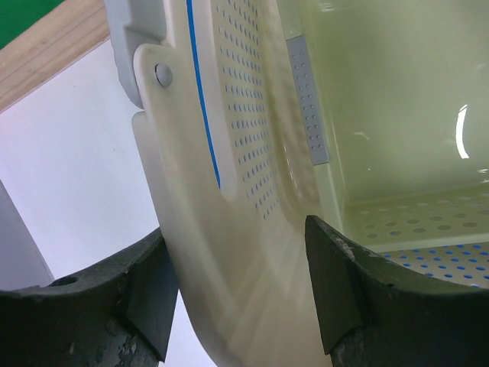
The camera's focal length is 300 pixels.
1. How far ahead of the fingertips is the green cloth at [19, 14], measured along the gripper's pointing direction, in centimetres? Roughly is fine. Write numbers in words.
twenty-three centimetres
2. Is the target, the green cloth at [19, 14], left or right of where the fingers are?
left
